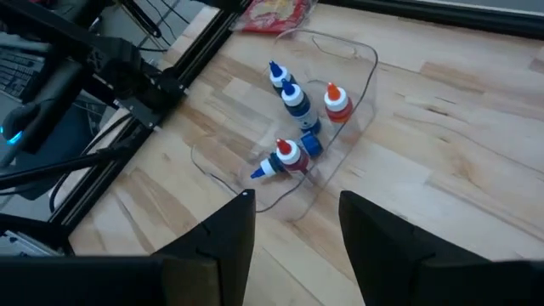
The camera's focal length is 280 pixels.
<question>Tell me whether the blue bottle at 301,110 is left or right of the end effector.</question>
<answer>Right.</answer>
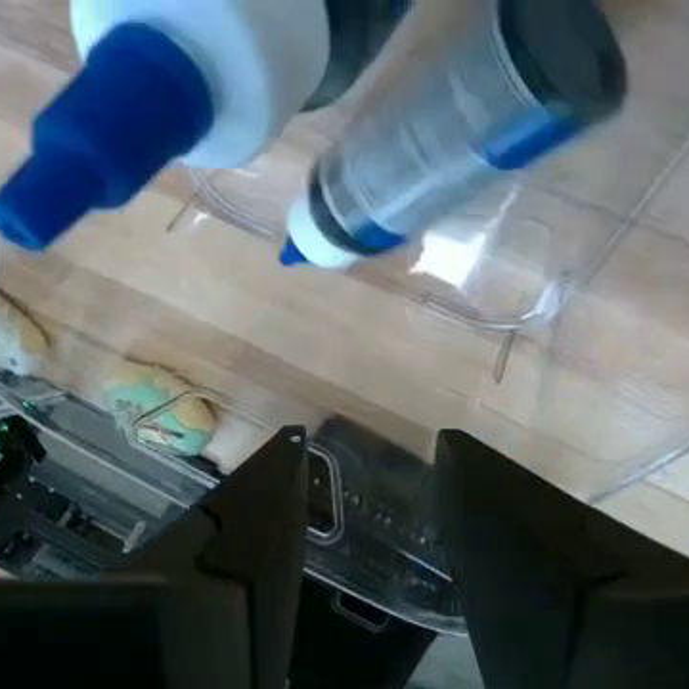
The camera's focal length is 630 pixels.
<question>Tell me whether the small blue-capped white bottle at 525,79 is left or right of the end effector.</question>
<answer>Right.</answer>
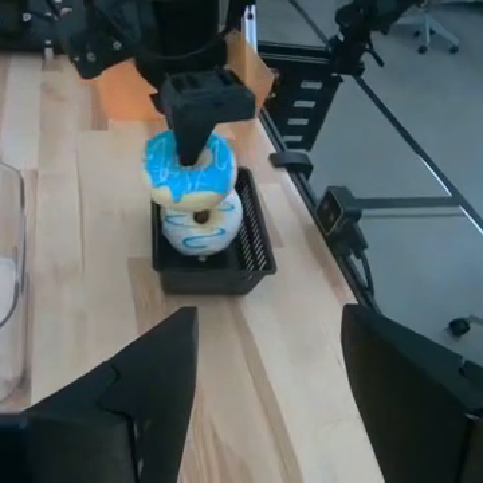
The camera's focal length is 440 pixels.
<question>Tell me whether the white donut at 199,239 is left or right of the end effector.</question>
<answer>Left.</answer>
